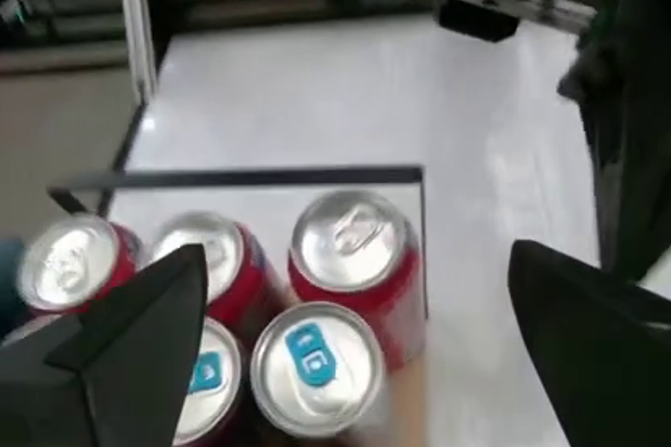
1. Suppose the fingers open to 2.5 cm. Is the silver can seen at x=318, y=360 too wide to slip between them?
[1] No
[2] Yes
2
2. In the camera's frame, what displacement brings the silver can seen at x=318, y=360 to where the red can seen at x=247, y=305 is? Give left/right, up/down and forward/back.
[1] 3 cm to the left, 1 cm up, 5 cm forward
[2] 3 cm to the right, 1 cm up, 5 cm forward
1
